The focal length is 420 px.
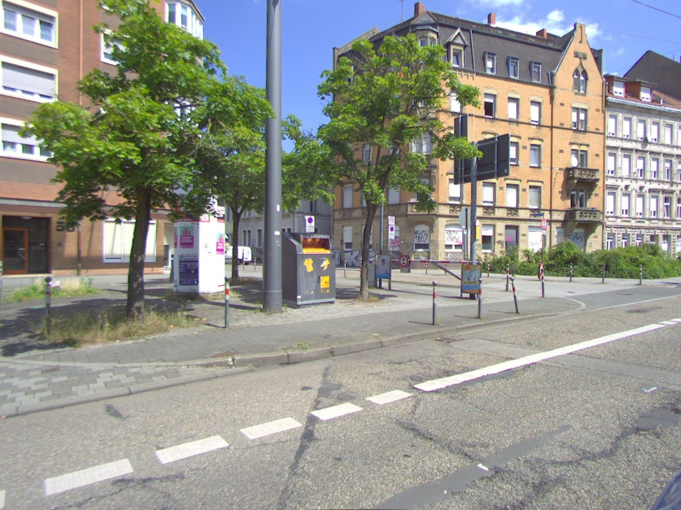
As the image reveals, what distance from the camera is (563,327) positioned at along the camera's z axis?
8602mm

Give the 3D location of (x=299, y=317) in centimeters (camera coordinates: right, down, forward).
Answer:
(-87, 130, 913)

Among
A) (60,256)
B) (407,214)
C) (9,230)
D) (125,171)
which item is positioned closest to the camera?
(125,171)

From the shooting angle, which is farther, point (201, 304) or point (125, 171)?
point (201, 304)

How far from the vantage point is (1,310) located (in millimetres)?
10352

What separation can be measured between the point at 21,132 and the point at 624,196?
43461 millimetres

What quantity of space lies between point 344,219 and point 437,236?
30.1 ft

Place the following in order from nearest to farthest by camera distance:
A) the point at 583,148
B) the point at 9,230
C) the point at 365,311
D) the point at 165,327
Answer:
the point at 165,327 < the point at 365,311 < the point at 9,230 < the point at 583,148

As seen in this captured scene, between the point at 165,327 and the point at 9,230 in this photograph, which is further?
the point at 9,230

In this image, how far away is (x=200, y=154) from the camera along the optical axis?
8426 millimetres

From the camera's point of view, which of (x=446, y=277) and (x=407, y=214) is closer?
(x=446, y=277)

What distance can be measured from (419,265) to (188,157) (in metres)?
26.0

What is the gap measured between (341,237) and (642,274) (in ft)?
73.7

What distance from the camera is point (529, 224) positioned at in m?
34.4

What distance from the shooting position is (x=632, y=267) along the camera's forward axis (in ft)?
74.4

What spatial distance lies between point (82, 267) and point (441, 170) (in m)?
23.7

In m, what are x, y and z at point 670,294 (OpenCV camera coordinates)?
(11.82, 1.38, 14.55)

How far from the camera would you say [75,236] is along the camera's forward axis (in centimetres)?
2184

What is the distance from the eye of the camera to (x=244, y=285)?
1587 cm

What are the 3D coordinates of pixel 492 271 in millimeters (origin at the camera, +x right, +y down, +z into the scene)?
(10049, 1032, 27444)

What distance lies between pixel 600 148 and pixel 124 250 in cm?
3780

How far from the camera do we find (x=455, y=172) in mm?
14268

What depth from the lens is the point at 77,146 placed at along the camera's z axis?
5606 mm
